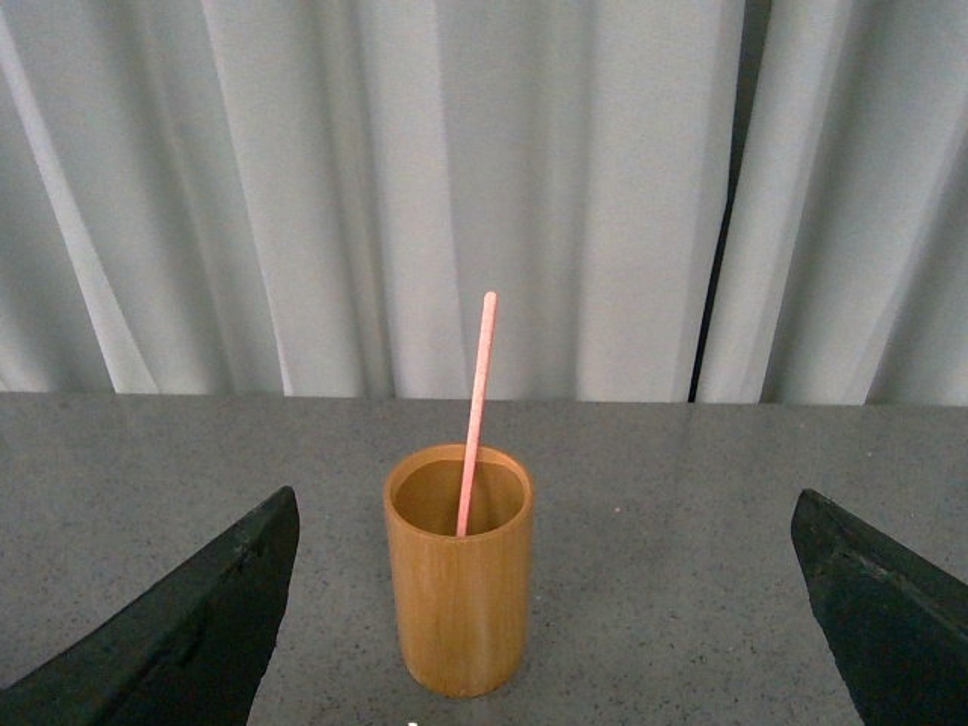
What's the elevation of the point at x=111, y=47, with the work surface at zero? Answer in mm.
347
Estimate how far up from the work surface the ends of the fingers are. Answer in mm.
275
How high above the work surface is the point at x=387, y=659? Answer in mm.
0
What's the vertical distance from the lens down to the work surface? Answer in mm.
343
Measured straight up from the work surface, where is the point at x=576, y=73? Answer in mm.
319
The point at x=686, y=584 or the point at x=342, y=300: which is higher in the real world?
point at x=342, y=300
